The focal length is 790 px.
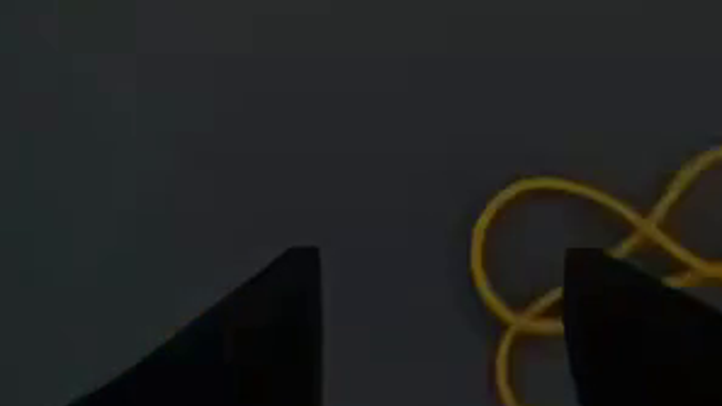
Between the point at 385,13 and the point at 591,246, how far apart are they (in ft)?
0.205

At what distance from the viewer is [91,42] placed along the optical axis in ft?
0.526

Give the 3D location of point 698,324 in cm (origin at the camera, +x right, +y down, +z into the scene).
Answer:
(3.5, 1.2, 8.1)

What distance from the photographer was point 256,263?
164mm

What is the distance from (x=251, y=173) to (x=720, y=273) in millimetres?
96

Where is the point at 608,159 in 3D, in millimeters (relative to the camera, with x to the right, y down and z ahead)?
(49, -9, 155)

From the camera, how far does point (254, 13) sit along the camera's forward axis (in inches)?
6.18

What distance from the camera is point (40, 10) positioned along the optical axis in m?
0.160

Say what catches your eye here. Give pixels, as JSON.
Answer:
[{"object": "looped yellow band", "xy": [662, 263]}]

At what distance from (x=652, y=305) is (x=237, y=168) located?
9.7 cm

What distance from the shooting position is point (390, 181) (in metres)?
0.159

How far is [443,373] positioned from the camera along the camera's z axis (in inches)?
6.44

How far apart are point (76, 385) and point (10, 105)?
0.060 m

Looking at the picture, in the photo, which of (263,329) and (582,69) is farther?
(582,69)

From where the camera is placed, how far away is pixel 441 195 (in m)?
0.159

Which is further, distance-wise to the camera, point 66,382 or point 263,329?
point 66,382

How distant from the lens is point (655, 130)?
0.154m
